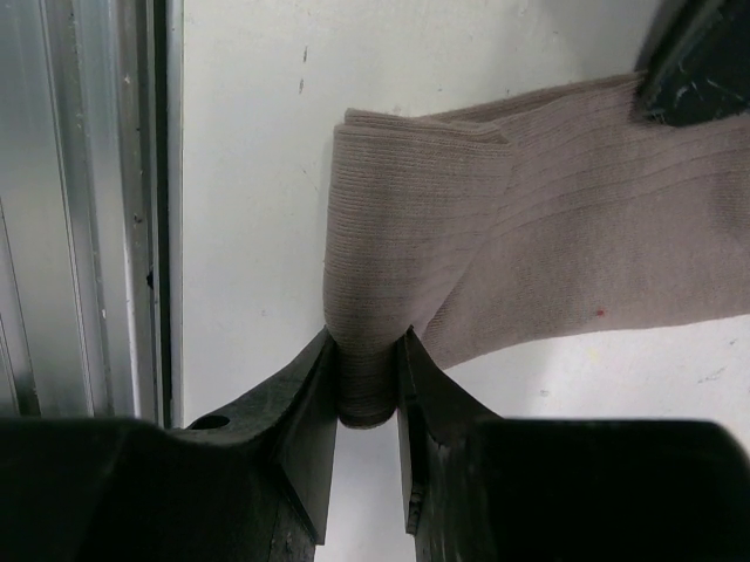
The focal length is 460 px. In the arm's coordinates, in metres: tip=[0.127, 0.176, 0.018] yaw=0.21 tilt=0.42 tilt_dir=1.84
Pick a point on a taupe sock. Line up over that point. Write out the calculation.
Taupe sock: at (545, 213)
Where the gripper would land: (368, 335)
Offset right in the image ≈ 0.053 m
Offset up in the image ≈ 0.039 m
Image right, in the arm's axes = (cos(yaw), sin(yaw)) = (cos(0.21), sin(0.21)) = (0.978, 0.208)
Image up, in the arm's axes = (-sin(yaw), cos(yaw)) = (-0.208, 0.978)
Move = offset right × image right + offset up × image up = 0.053 × (0.978, 0.208) + 0.039 × (-0.208, 0.978) = (0.044, 0.049) m
New position = tip + move = (0.127, 0.176) + (0.044, 0.049) = (0.171, 0.225) m
Length of the move = √(0.044² + 0.049²) = 0.066 m
Lined up before moving (within 0.02 m)? 0.066 ≥ 0.02, so no
